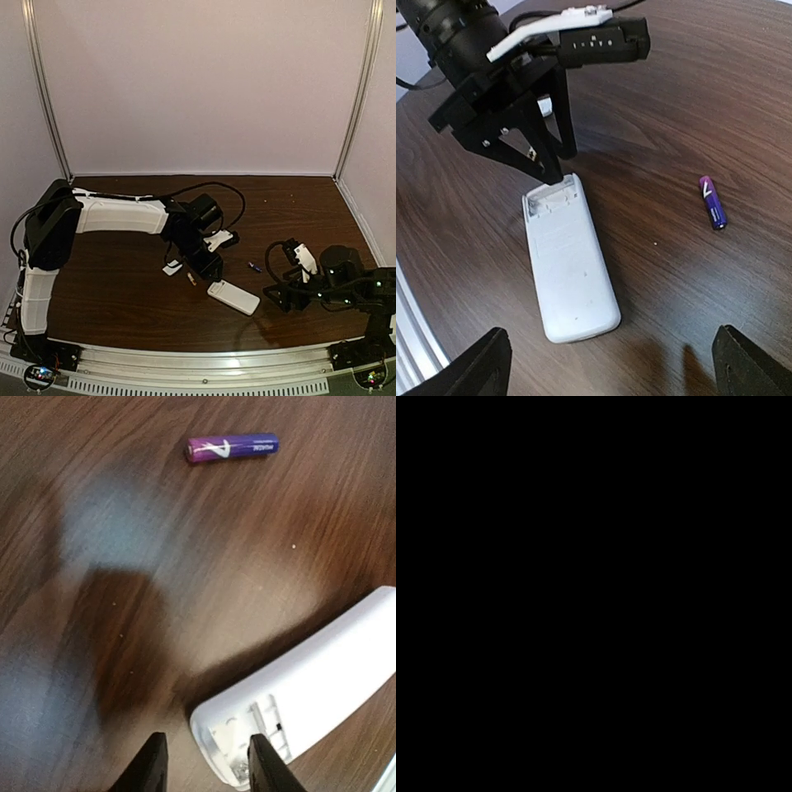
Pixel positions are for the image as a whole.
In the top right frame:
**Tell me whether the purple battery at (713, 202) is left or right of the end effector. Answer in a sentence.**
In the photo, the purple battery at (713, 202) is found to the right of the gripper.

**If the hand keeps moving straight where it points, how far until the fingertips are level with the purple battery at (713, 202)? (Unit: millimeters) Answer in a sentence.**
For the fingertips to be even with the purple battery at (713, 202), the arm must advance 120 millimeters.

